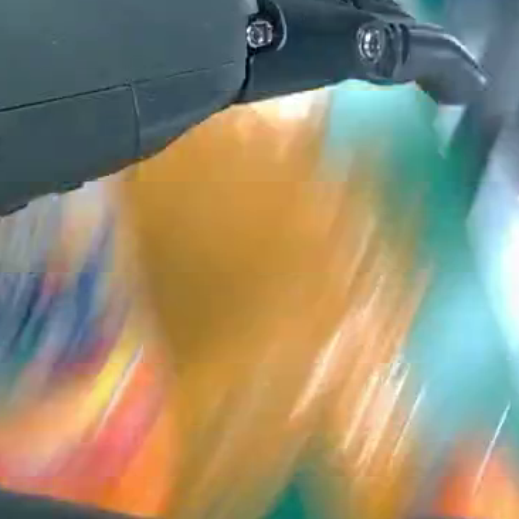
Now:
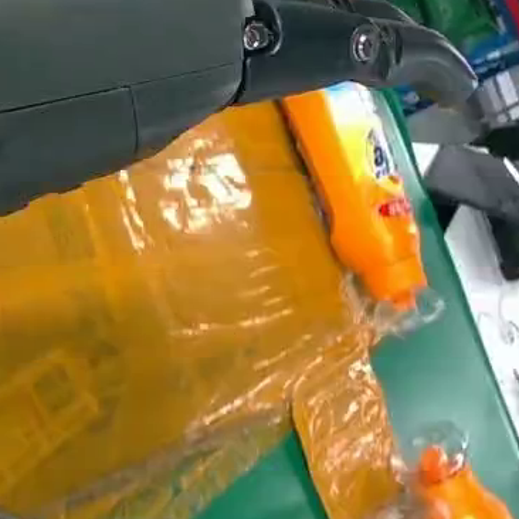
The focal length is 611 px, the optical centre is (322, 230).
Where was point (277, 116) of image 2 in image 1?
hidden
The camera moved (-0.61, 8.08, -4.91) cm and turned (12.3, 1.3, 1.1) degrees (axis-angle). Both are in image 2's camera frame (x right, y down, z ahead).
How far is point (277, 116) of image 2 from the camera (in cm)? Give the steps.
Same point in image 1: hidden, so can't triangulate
Depth by eye ≈ 52.2 cm
